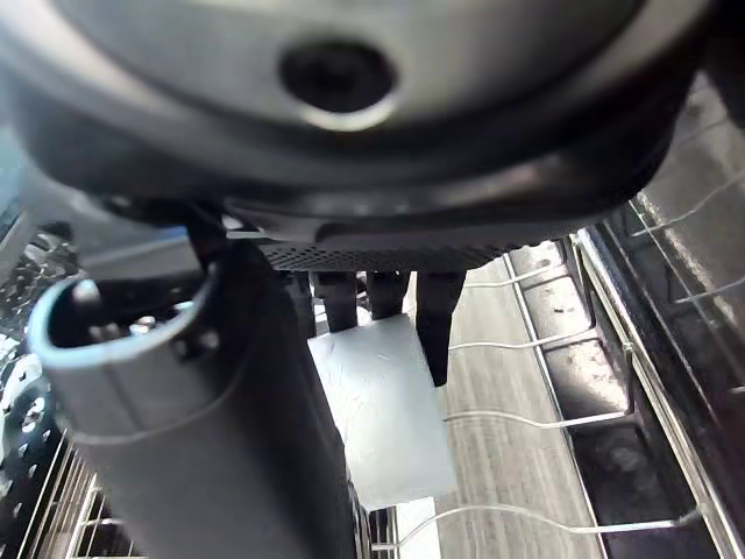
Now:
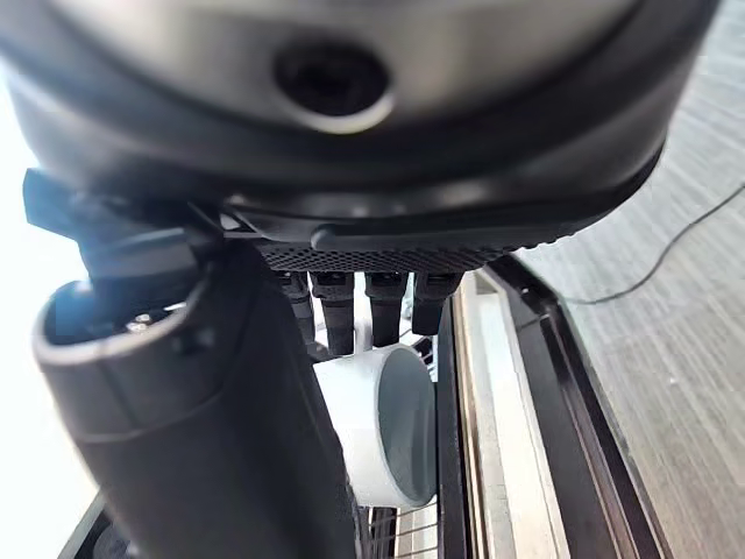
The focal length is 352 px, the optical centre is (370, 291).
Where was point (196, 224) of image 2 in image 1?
on the gripper
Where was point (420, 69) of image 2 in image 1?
moved
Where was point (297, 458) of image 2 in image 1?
on the gripper
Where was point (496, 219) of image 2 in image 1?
on the gripper
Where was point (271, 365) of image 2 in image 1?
on the gripper
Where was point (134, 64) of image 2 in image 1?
moved
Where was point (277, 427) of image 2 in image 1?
on the gripper
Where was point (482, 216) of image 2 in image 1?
on the gripper
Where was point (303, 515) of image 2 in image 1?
on the gripper
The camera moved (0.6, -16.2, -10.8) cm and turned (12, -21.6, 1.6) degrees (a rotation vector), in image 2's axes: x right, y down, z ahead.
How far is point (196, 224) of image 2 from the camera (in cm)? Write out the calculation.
Same point in image 1: it moves with the camera, so can't triangulate
Depth: about 5.5 cm
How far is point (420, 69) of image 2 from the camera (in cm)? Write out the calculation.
Same point in image 1: it moved, so can't triangulate
Depth: about 4.2 cm
